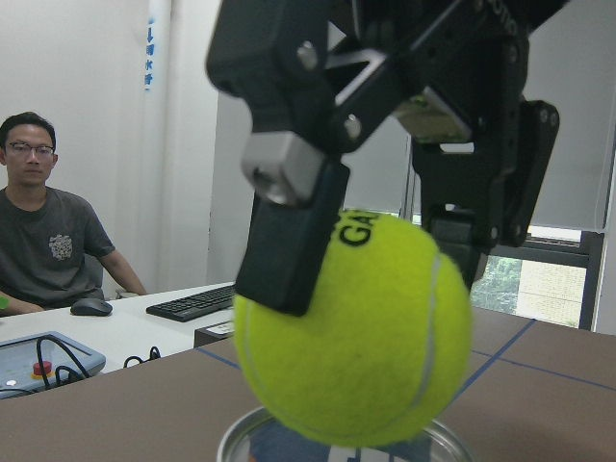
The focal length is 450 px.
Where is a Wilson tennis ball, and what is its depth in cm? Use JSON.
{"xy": [358, 372], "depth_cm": 16.7}
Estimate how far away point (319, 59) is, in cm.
13.8
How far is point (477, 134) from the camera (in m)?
0.23
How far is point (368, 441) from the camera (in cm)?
18.8
